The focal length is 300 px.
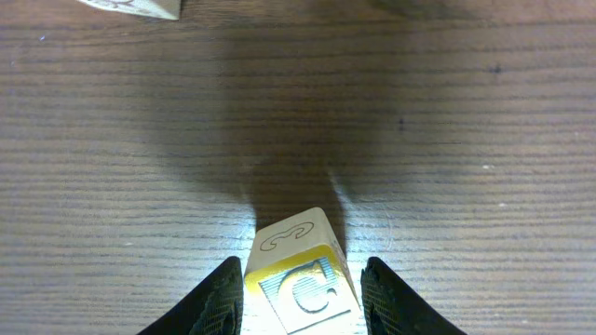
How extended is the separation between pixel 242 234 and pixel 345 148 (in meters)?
0.05

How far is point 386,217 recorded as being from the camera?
11.9 centimetres

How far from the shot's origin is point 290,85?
10.7cm

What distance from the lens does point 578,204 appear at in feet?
0.39

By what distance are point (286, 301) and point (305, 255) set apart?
16mm

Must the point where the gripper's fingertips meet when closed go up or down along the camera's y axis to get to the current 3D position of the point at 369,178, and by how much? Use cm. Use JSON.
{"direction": "up", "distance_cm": 3.0}

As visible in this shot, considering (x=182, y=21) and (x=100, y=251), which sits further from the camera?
(x=100, y=251)

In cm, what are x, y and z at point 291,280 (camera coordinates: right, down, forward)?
(-0.3, 3.4, 9.1)

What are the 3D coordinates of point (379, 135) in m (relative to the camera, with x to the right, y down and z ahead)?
(0.029, -0.012, 0.111)

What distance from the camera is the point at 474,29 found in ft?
0.34

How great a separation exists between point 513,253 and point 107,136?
0.17 metres

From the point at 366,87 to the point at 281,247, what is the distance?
63mm

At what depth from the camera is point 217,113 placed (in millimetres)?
109

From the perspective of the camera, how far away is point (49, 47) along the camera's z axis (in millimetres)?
102

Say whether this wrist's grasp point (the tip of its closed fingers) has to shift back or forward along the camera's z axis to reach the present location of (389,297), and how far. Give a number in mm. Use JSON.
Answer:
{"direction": "back", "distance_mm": 27}

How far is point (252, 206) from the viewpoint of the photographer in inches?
4.62

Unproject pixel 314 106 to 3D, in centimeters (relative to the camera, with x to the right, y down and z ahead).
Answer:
(0.5, -2.2, 10.8)

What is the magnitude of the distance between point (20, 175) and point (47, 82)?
0.04m

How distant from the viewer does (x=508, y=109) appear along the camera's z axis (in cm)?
10.9

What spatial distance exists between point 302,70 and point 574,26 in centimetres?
9.4

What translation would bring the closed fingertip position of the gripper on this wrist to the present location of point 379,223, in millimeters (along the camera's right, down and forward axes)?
(32, -12, 24)

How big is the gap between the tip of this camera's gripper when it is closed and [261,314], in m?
0.05

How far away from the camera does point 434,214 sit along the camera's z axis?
119 mm
